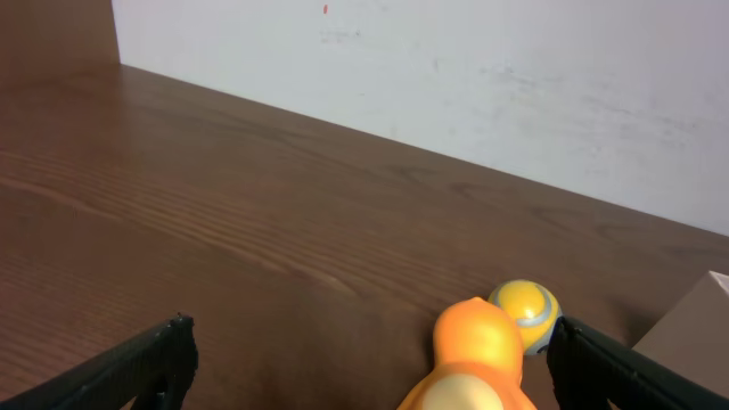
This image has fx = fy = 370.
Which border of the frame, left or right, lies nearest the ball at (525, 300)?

right

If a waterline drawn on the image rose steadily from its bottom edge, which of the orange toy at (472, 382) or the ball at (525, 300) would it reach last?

the ball

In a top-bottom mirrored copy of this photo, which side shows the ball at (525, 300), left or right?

right

